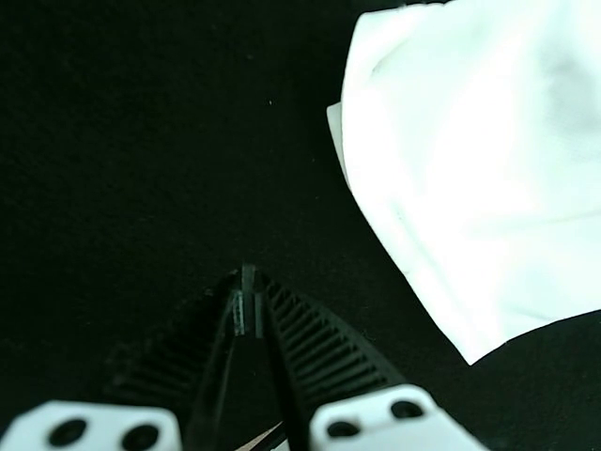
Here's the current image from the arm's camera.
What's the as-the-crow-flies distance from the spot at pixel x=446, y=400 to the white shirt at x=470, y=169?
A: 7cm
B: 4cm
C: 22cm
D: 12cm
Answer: D
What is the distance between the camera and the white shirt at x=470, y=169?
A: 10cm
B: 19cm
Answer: B
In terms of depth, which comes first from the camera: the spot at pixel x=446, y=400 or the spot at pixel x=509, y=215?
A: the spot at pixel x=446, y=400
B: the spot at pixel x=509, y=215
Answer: B
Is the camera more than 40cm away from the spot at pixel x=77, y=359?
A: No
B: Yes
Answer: A
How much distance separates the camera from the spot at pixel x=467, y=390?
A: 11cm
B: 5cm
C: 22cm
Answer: C
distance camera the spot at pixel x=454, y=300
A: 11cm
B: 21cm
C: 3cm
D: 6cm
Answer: B
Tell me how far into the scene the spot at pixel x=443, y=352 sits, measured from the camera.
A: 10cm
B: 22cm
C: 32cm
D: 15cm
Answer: B
